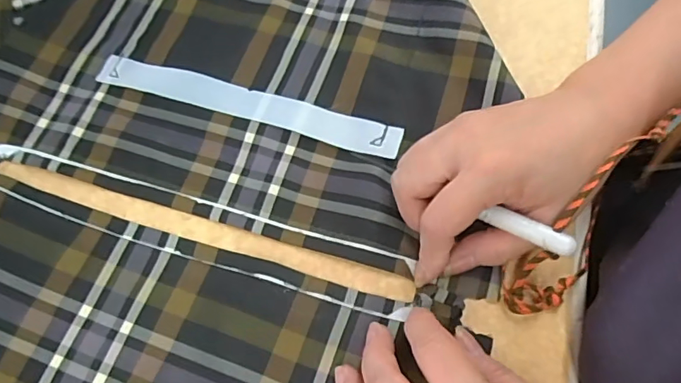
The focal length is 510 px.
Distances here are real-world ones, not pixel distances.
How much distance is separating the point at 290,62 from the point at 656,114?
0.222 meters

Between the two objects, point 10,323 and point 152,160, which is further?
point 152,160

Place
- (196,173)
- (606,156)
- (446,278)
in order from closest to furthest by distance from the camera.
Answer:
1. (606,156)
2. (446,278)
3. (196,173)

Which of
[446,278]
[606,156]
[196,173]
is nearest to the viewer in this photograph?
[606,156]

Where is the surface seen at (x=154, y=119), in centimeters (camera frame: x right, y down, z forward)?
(-12.3, -4.8, 33.4)

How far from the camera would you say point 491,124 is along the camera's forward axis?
25.7 centimetres

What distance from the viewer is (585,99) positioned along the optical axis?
10.42 inches

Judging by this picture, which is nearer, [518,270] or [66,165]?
[518,270]

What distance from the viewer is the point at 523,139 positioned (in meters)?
0.248

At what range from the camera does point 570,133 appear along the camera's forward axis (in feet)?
0.826

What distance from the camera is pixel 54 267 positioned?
29.2 centimetres

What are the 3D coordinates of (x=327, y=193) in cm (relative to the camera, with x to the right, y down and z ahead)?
(-0.8, 0.1, 30.9)

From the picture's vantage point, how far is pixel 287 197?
1.014ft

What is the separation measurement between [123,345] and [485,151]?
0.217 metres

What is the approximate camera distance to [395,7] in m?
0.361

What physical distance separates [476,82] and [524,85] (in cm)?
3.3

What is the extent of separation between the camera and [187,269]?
291 mm

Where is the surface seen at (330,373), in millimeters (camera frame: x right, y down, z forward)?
(-5, 96, 265)

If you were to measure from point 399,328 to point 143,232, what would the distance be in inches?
6.32

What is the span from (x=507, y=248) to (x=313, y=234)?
109 millimetres

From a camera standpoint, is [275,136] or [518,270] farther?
[275,136]

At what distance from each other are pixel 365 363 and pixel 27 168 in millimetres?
243

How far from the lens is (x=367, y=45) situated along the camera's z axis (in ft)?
1.149
